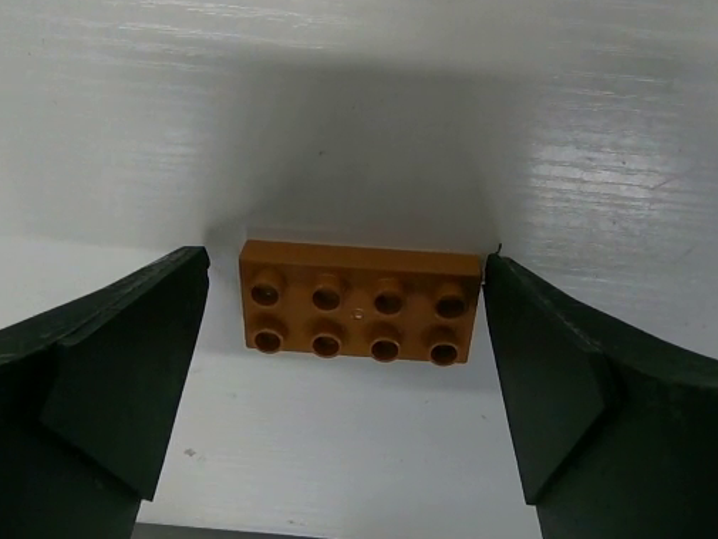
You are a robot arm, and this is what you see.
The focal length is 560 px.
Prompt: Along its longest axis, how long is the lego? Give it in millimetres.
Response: About 62 mm.

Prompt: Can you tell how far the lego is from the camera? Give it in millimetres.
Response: Around 150 mm.

